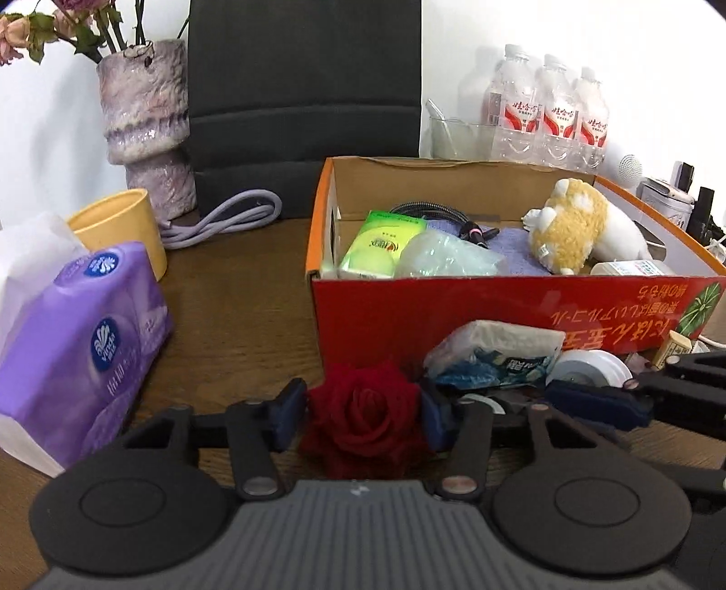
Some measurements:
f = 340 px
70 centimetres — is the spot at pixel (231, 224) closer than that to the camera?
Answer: Yep.
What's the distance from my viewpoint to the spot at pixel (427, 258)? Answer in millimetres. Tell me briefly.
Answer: The spot at pixel (427, 258) sits 186 millimetres from the camera.
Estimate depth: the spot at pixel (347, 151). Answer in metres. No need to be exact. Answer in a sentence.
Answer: From the lens, the spot at pixel (347, 151) is about 0.34 metres away.
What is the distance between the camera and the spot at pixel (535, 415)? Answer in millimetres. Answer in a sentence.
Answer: From the lens, the spot at pixel (535, 415) is about 87 millimetres away.
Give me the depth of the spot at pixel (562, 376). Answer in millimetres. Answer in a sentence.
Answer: The spot at pixel (562, 376) appears at a camera distance of 152 millimetres.
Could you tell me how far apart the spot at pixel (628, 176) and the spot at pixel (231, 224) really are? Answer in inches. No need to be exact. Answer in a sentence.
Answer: A straight line from the spot at pixel (628, 176) to the spot at pixel (231, 224) would be 22 inches long.
